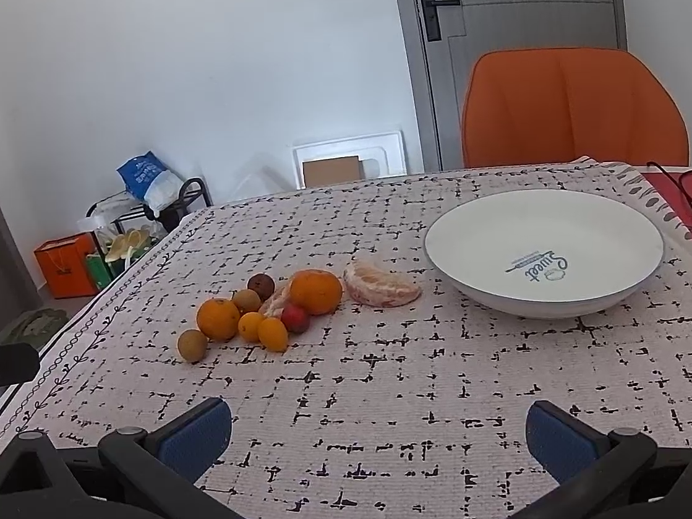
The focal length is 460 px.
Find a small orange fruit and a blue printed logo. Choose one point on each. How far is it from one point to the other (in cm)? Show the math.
Small orange fruit: pixel (316, 289), depth: about 37.6 cm
Blue printed logo: pixel (540, 265), depth: about 39.2 cm
Difference in the image plane: about 19.5 cm
Depth difference = 39.2 - 37.6 = 1.6 cm
Distance = sqrt(difference in the image plane^2 + depth difference^2) = sqrt(19.5^2 + 1.6^2) = 19.6 cm
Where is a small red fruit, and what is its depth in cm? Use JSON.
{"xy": [295, 317], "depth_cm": 36.9}
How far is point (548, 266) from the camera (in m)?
0.387
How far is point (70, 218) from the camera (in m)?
2.210
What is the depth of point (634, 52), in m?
1.404
